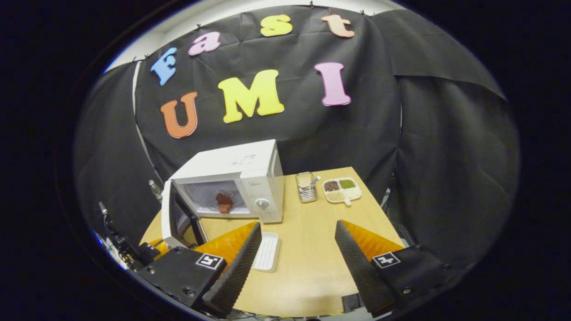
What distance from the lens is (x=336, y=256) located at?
1.129ft

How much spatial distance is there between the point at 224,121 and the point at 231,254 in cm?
89.2

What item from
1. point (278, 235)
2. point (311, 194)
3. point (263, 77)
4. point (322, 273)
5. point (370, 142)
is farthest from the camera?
point (370, 142)

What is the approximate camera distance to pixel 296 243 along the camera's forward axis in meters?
0.427

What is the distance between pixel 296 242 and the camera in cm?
42.8

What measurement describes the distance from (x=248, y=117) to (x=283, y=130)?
0.227 m

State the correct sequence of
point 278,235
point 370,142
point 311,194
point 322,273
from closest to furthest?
point 322,273 < point 278,235 < point 311,194 < point 370,142

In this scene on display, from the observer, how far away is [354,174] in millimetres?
744

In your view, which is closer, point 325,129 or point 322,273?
point 322,273

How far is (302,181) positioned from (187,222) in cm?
56.0

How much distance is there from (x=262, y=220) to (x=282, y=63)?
0.898 metres

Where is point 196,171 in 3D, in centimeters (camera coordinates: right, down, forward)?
(-33.8, 4.3, 49.4)

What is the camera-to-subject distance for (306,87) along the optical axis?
28.66 inches

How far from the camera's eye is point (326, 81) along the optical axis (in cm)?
68.9

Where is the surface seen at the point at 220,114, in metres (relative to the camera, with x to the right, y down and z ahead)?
(-0.398, -0.321, 0.807)

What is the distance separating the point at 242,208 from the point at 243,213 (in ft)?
0.094

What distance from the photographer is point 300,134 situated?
2.772ft

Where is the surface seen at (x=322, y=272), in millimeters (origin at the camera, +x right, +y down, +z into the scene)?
(102, 364, 302)

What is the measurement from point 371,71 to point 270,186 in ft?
2.945

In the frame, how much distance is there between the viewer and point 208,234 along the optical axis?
1.596 feet

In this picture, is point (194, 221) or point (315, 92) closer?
point (194, 221)

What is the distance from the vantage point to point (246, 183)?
0.431m
